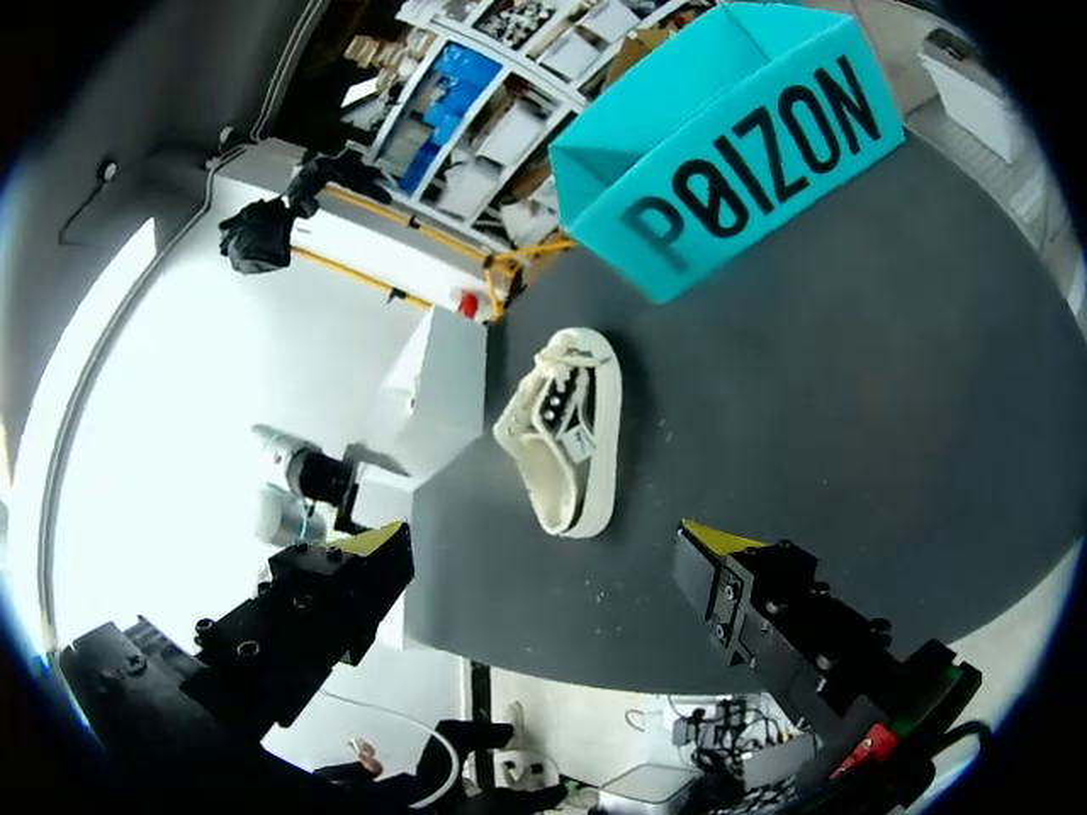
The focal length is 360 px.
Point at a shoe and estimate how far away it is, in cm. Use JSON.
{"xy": [564, 433], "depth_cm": 36.2}
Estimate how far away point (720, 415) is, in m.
0.298
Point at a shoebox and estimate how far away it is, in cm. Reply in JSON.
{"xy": [731, 143], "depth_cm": 21.6}
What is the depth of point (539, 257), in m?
2.424
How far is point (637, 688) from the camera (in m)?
0.252
